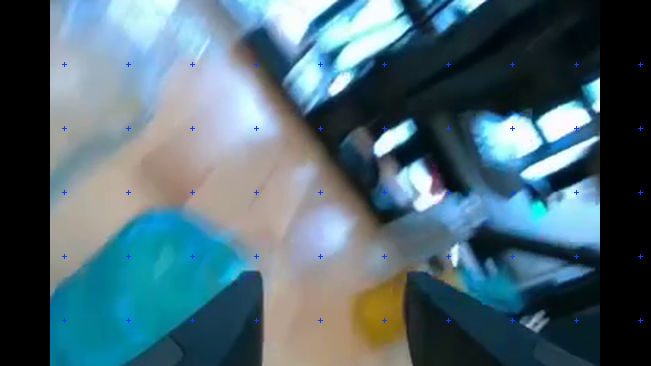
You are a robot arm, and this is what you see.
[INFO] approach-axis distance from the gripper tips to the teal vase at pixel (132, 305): 61 mm
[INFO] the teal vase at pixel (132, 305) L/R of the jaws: left
